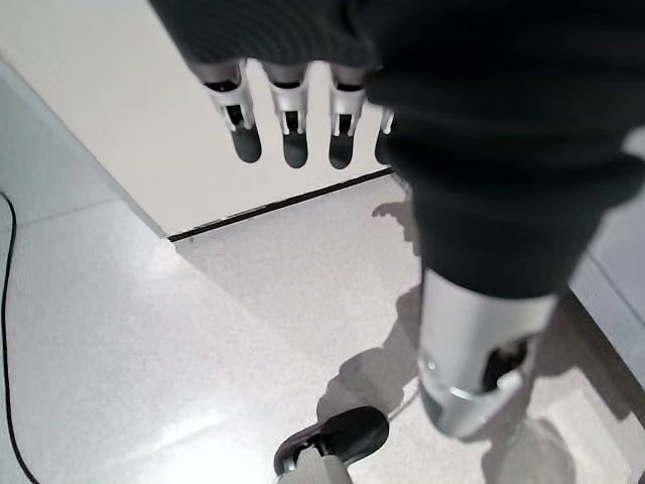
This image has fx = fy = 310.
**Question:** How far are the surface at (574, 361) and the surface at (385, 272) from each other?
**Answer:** 36.2 centimeters

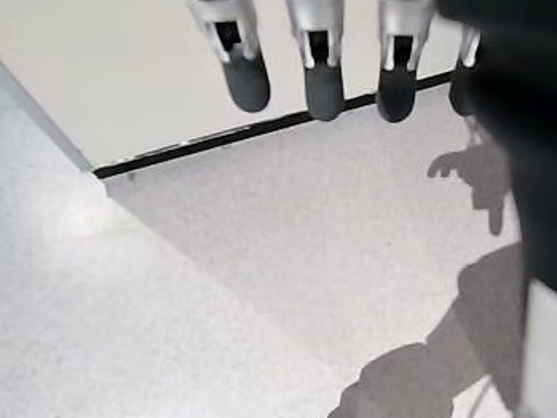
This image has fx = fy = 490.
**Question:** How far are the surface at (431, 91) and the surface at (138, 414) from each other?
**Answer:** 59.0 centimeters

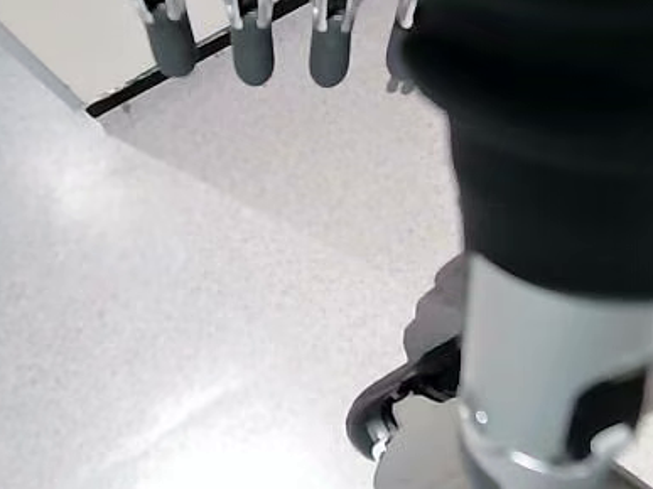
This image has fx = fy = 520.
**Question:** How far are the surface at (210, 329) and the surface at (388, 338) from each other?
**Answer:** 18.4 centimeters

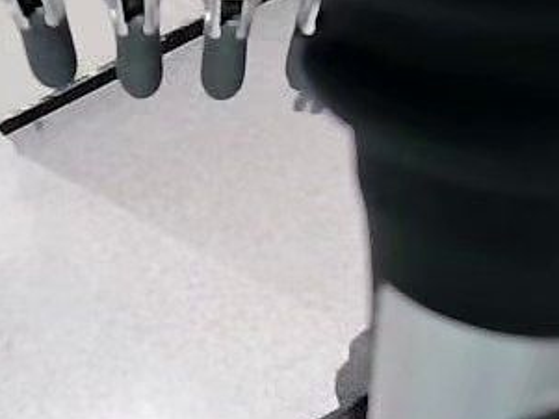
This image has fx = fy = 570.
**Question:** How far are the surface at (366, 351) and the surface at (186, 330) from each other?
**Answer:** 16.8 centimeters

